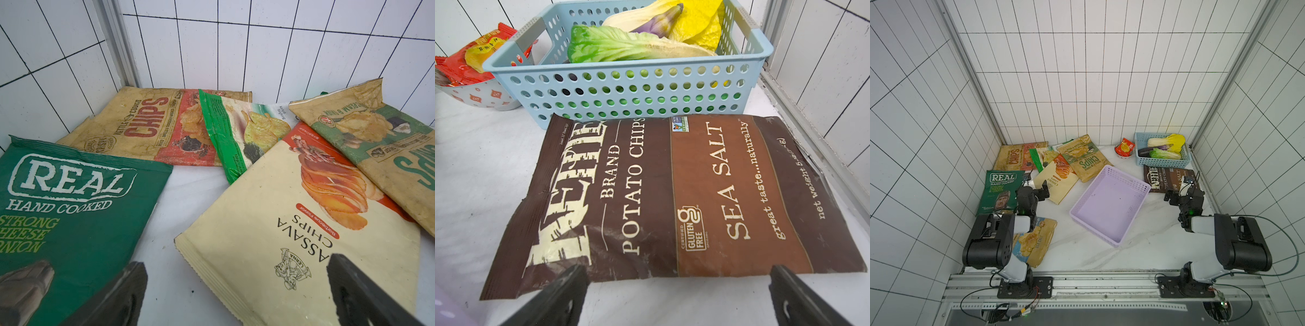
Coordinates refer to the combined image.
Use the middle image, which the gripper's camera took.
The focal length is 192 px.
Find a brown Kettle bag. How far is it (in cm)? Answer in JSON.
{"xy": [663, 196], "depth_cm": 16.3}
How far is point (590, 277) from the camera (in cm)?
13.8
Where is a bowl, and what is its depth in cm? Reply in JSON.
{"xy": [479, 96], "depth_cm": 23.5}
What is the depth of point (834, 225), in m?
0.162
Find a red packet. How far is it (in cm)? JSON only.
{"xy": [469, 56], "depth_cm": 25.6}
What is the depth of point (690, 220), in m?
0.151
